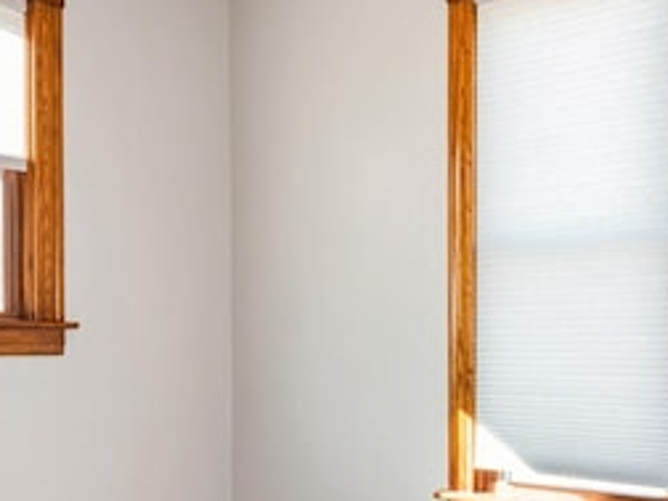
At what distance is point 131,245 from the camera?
352 cm

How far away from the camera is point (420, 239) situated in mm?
3180

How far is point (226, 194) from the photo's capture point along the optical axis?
388 centimetres

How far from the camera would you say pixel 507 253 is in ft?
9.64

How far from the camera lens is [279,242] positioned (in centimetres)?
367

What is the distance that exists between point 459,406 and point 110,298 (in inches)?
54.2

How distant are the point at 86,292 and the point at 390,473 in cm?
129

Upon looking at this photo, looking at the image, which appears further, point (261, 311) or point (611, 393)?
point (261, 311)

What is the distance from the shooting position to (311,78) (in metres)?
3.60

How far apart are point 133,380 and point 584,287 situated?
178cm

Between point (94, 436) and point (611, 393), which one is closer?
point (611, 393)

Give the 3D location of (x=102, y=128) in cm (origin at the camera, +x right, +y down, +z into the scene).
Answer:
(-83, -44, 346)

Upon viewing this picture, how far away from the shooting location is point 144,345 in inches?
139

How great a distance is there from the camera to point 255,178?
12.4 ft

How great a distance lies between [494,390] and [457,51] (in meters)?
1.19

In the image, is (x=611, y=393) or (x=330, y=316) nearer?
(x=611, y=393)

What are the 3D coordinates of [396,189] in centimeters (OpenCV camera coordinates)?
(24, -22, 327)

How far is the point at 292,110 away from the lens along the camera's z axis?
3.67 m

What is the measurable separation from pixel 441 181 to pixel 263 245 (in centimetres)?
92

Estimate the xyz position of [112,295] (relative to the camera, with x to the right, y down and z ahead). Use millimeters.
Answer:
(-806, 180, 3441)

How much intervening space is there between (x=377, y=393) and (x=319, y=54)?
1.36 metres
